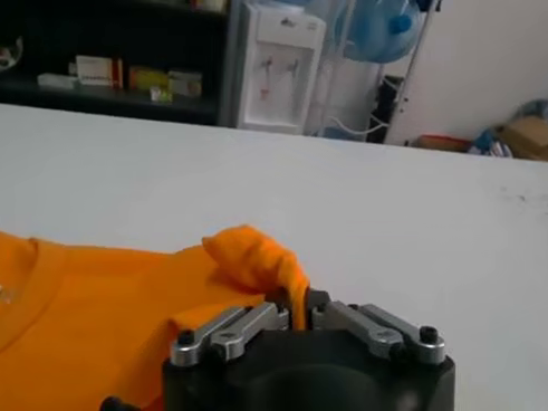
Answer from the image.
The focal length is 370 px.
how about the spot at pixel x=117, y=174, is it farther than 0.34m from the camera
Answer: yep
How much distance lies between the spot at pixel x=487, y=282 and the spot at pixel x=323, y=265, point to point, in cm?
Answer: 17.7
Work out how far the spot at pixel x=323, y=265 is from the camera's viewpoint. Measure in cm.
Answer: 35.7
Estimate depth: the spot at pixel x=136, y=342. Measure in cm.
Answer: 25.7
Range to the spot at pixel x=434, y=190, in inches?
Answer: 21.0
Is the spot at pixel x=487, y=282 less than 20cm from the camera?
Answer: nope
